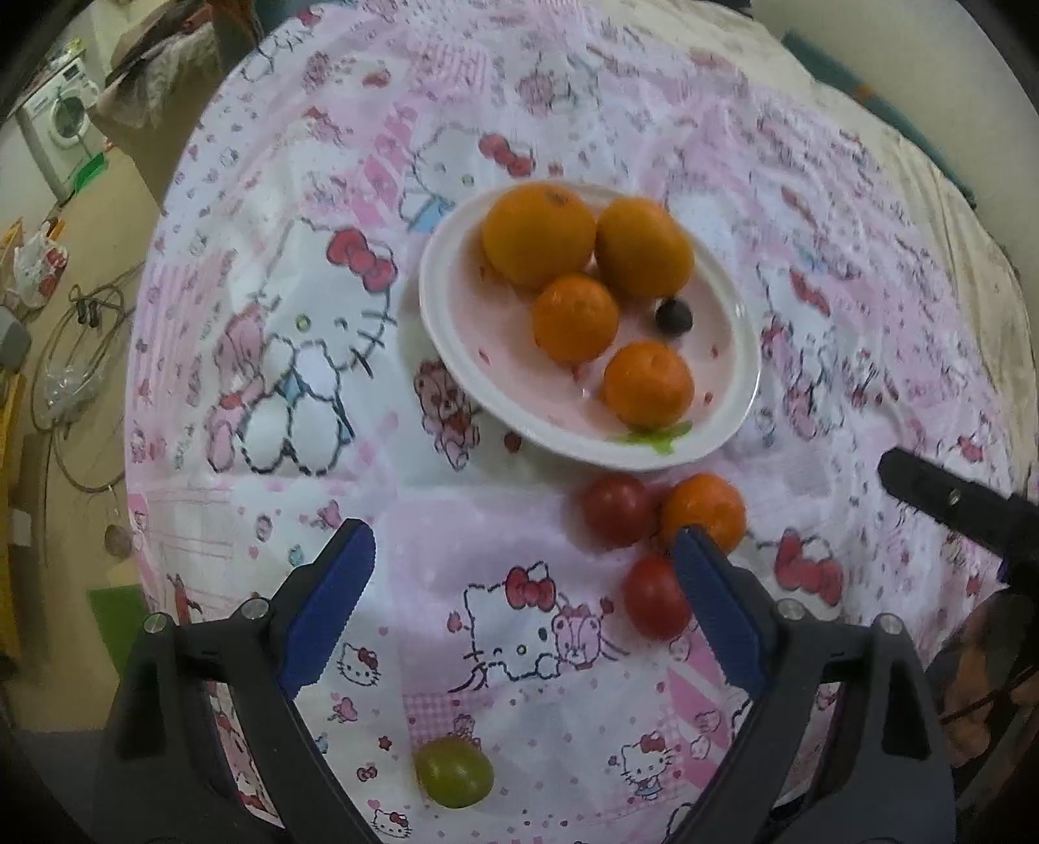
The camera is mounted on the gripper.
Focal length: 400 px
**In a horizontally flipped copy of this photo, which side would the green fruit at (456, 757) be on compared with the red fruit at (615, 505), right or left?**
right

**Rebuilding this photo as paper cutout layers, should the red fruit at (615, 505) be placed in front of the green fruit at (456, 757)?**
no

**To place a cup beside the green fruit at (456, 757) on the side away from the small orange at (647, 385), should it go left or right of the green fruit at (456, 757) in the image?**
left

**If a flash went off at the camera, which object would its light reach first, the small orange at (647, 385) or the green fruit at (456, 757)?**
the green fruit

